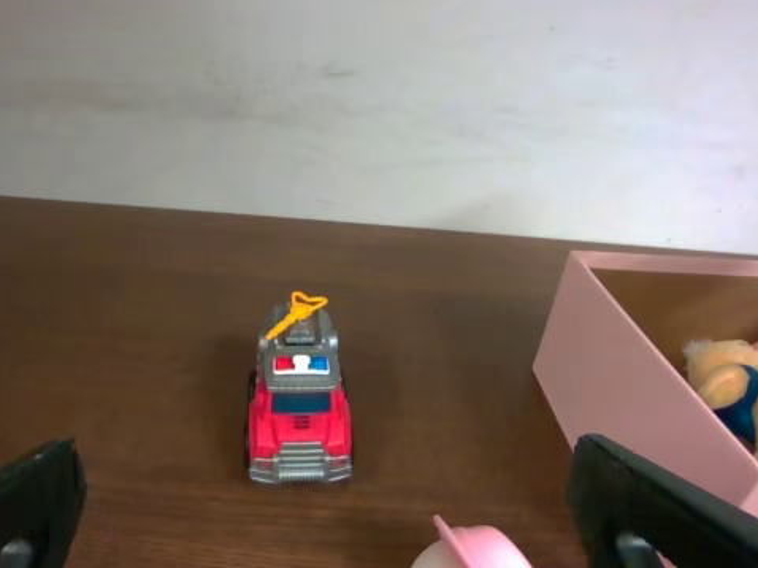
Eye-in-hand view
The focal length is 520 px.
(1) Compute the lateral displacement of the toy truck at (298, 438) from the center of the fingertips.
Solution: left by 17mm
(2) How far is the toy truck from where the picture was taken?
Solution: 278mm
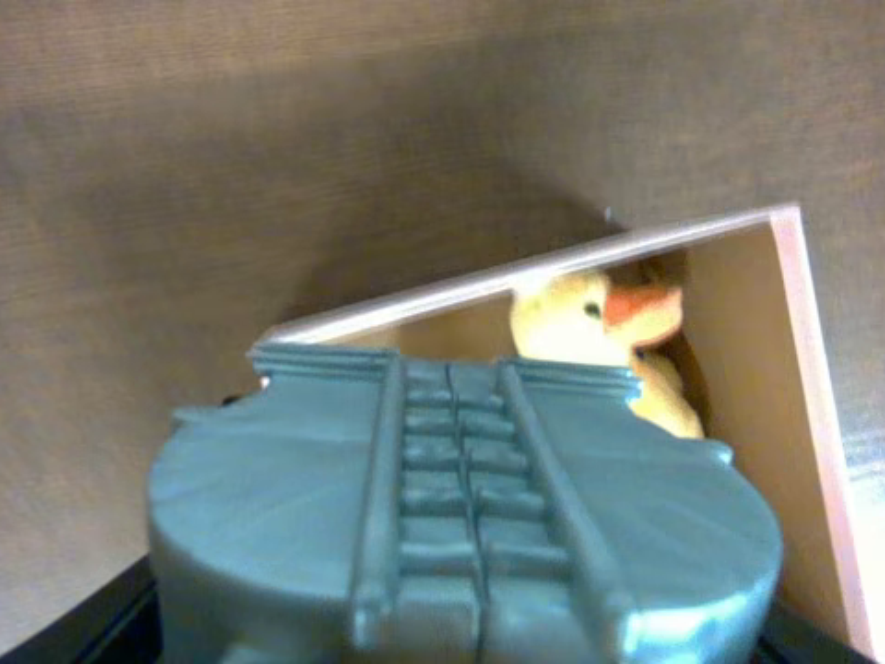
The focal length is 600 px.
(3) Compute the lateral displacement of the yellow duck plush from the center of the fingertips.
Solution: right by 64mm
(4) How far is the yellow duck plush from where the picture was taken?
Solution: 246mm
